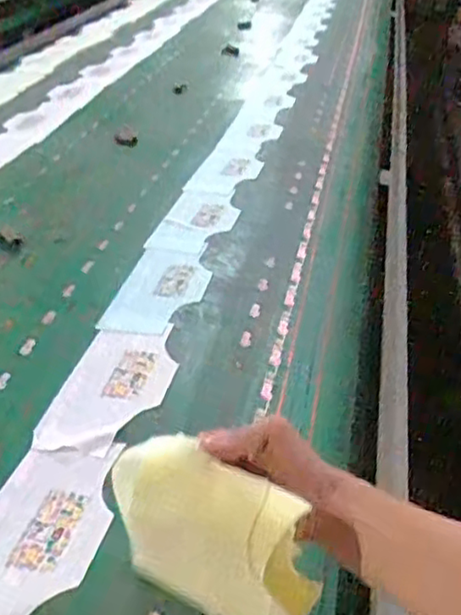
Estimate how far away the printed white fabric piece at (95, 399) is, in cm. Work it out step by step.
Endpoints: (169, 326), (84, 453)
Real size ≈ 20.9 cm
Size in the image = √((169 − 84)² + (453 − 326)²) = 153 px
Focal length ≈ 670 px
Distance from the camera = focal length × real size ÷ size in the image = 670 × 20.9 ÷ 153 = 91.5 cm
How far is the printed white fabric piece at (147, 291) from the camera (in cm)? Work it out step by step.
Endpoints: (96, 327), (211, 273)
Real size ≈ 21.0 cm
Size in the image = √((211 − 96)² + (327 − 273)²) = 127 px
Distance from the camera = focal length × real size ÷ size in the image = 670 × 21.0 ÷ 127 = 110.8 cm
